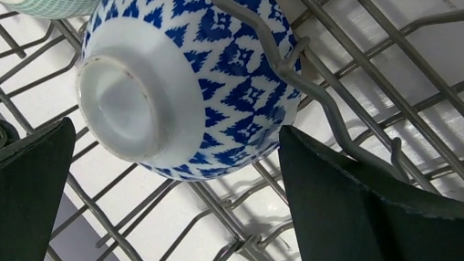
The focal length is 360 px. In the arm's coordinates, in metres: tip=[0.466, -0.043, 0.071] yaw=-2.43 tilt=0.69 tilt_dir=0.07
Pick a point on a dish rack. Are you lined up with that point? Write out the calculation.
Dish rack: pixel (262, 248)
Going straight down, the gripper lands at: (176, 131)
Error right in the image ~ 0.026 m
Error up in the image ~ -0.118 m
Image right, in the arm's axes = (cos(yaw), sin(yaw)) = (cos(-2.43), sin(-2.43)) = (-0.757, -0.653)
Image up, in the arm's axes = (-sin(yaw), cos(yaw)) = (0.653, -0.757)
Move = error right * image right + error up * image up = 0.026 * (-0.757, -0.653) + (-0.118) * (0.653, -0.757) = (-0.097, 0.072) m
Goal = tip + move = (0.466, -0.043) + (-0.097, 0.072) = (0.369, 0.029) m
Length of the move = sqrt((-0.097)**2 + 0.072**2) = 0.121 m
Lined up (within 0.02 m)? 0.121 >= 0.02, so no
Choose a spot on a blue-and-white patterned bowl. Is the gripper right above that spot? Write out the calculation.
Blue-and-white patterned bowl: pixel (182, 96)
Going straight down, the gripper lands at: (176, 131)
Error right in the image ~ 0.006 m
Error up in the image ~ 0.020 m
Image right, in the arm's axes = (cos(yaw), sin(yaw)) = (cos(-2.43), sin(-2.43)) = (-0.757, -0.653)
Image up, in the arm's axes = (-sin(yaw), cos(yaw)) = (0.653, -0.757)
Move = error right * image right + error up * image up = 0.006 * (-0.757, -0.653) + 0.020 * (0.653, -0.757) = (0.009, -0.019) m
Goal = tip + move = (0.466, -0.043) + (0.009, -0.019) = (0.475, -0.062) m
Length of the move = sqrt(0.009**2 + (-0.019)**2) = 0.021 m
Lined up (within 0.02 m)? 0.021 >= 0.02, so no
